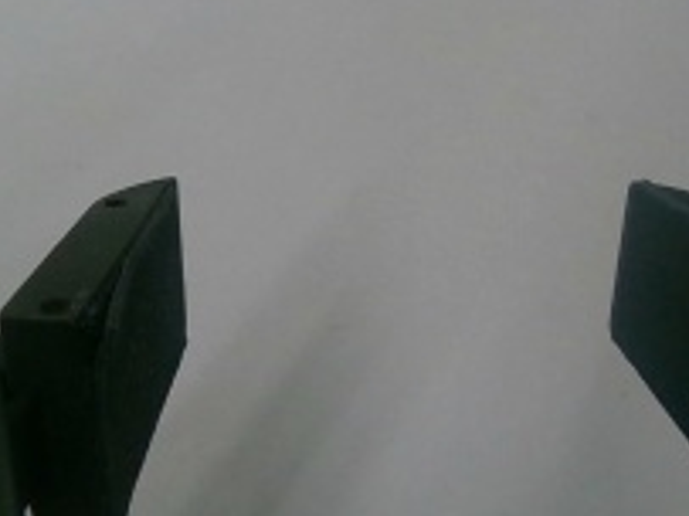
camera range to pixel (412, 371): 6.4 in.
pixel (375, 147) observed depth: 7.4 in.
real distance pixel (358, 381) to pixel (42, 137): 3.8 in.
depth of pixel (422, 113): 7.7 in.
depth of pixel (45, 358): 2.8 in.
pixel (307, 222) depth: 6.9 in.
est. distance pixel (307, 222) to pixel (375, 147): 1.1 in.
